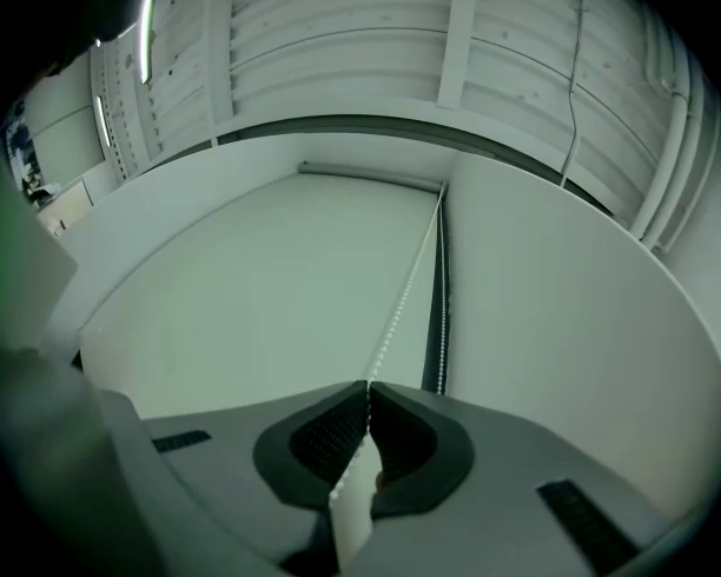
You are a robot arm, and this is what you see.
Query: Do you think the surface at (x=408, y=350) or the surface at (x=276, y=396) is closer to the camera?
Result: surface at (x=276, y=396)
Query: depth from camera for the surface at (x=412, y=203)
[centimetres] Just the number.
Result: 61.3
Query: Quick one: depth of the surface at (x=397, y=179), in centimetres? Just the number.
Result: 74.4
Query: Any idea how far the surface at (x=218, y=225) is from the surface at (x=325, y=161), in centimetres? Just the number.
Result: 66.8
